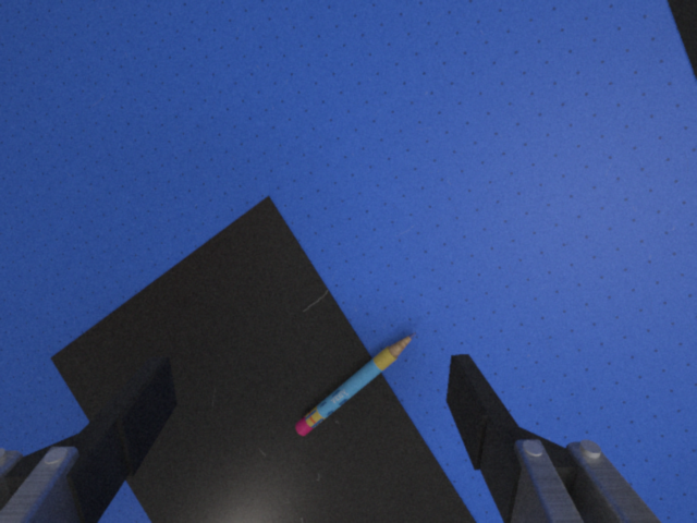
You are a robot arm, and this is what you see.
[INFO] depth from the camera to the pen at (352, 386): 8.7 inches
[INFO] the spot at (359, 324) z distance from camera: 8.9 inches
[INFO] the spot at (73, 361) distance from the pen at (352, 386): 8.4 inches
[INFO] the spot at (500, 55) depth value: 7.6 inches
